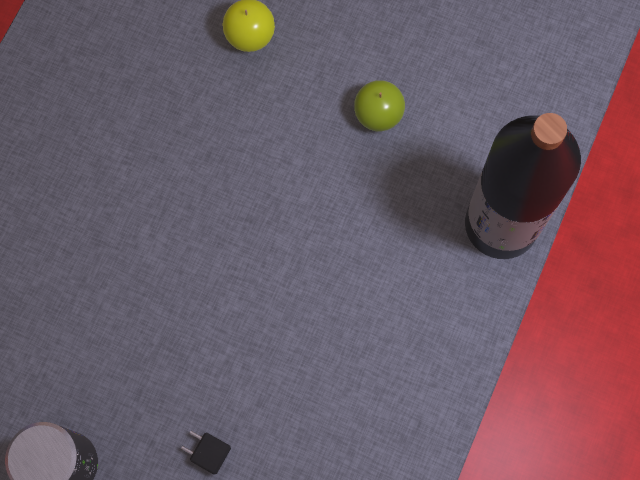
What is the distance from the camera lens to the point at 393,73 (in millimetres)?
1332

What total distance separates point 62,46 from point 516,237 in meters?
0.613

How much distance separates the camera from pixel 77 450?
1121 mm

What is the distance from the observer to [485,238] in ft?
3.989

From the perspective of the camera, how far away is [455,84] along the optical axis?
52.22 inches

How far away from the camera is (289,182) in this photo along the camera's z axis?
4.258 feet

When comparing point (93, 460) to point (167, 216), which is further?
point (167, 216)

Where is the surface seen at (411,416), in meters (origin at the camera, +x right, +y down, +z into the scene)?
(0.104, 0.200, 1.222)

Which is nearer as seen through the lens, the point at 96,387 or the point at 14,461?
the point at 14,461

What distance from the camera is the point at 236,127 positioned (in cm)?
131.8

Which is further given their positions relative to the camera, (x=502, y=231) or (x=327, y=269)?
(x=327, y=269)

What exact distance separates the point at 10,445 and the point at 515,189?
0.576 meters

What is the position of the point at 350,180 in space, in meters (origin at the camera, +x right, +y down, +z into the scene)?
(0.037, -0.072, 1.297)

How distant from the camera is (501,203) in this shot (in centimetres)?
108.9

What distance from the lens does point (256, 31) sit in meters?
1.295

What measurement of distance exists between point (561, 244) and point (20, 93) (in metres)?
1.061

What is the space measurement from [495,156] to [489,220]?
12.5 cm
